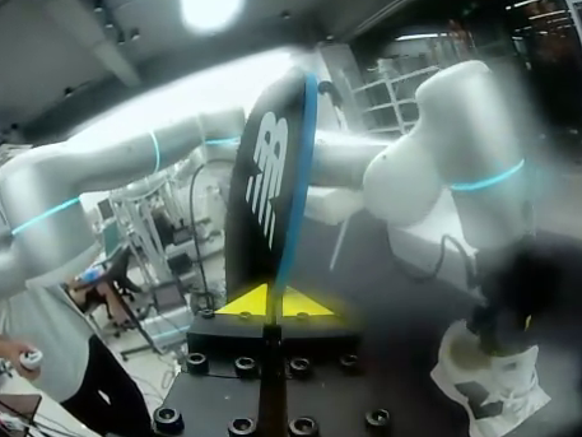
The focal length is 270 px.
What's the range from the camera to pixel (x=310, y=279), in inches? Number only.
32.7

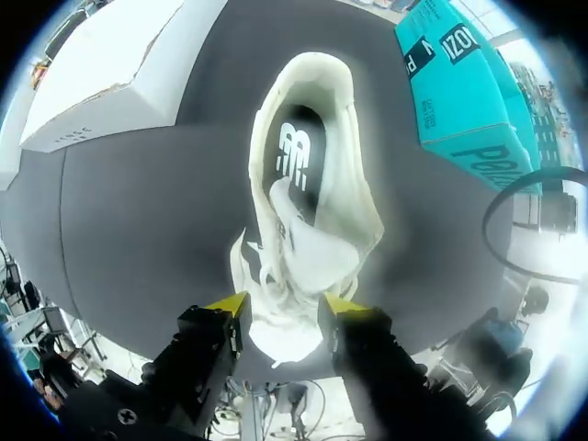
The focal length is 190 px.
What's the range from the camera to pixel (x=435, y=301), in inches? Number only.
10.4

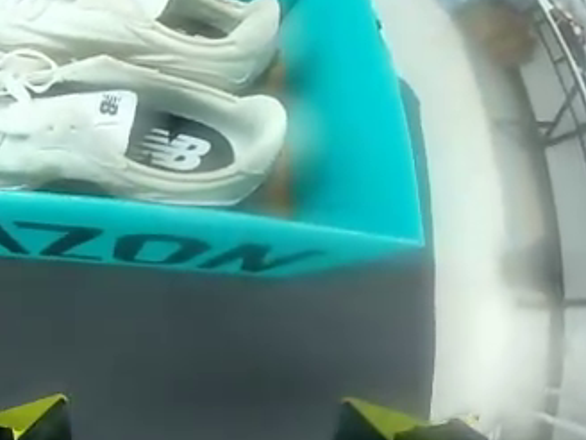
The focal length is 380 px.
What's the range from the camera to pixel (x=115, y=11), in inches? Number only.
8.2

